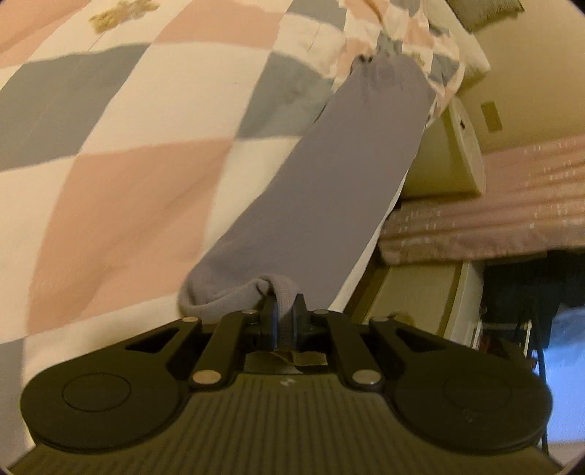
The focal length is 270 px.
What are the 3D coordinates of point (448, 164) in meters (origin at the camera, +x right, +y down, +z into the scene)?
(0.674, -0.290, 0.972)

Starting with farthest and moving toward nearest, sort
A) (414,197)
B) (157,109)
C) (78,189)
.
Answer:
(414,197), (157,109), (78,189)

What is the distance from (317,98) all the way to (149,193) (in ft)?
0.792

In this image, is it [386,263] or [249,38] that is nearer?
[249,38]

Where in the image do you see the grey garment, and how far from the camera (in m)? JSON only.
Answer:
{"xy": [347, 175], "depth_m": 0.310}

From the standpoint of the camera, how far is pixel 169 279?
0.180m

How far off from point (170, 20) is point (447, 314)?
3.591 ft

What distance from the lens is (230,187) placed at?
0.730 ft

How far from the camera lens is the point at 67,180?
14.1 centimetres

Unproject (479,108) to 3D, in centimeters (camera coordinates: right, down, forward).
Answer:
(100.6, -65.8, 105.0)

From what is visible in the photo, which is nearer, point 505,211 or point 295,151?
point 295,151

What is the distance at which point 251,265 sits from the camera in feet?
0.694

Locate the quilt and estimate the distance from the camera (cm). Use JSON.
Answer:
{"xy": [110, 146], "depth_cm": 16.3}

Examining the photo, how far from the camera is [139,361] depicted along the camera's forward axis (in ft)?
0.201

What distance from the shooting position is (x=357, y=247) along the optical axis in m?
0.300

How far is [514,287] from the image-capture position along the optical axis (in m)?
0.915

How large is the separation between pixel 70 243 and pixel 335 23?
1.689ft

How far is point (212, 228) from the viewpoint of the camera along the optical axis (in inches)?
8.15

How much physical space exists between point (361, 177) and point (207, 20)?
0.269 m
